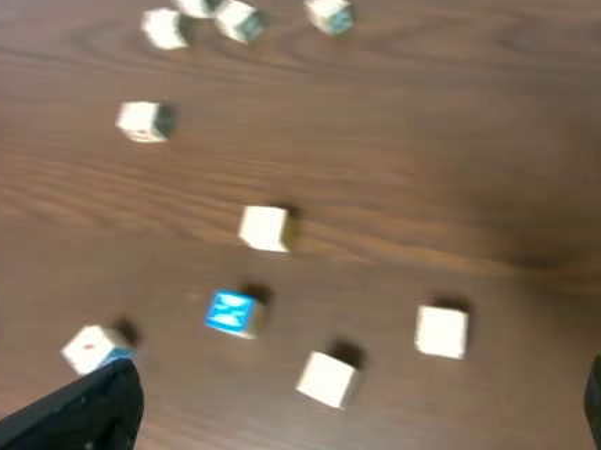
the cyan-marked block located at (237, 312) span - 1.7 inches
the cyan-marked block located at (237, 312) real width - 1.2 inches
